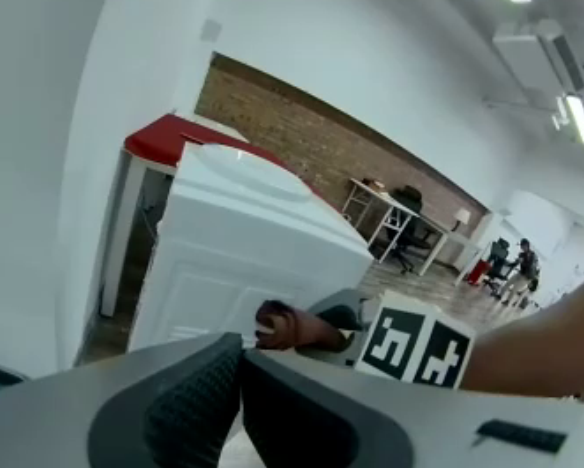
Point (456, 212) sits 433 centimetres from the camera.
From the viewpoint of this photo, point (262, 274) is 32 centimetres away.
The camera depth at point (344, 20) is 239 centimetres.
From the viewpoint, point (387, 37) is farther than point (142, 373) by approximately 254 centimetres.
Point (411, 292) is at a depth of 293 centimetres.
The estimated depth of point (228, 347) from the camera is 9 centimetres.
A string stretched from point (411, 292) to point (262, 274) would measure 302 centimetres.
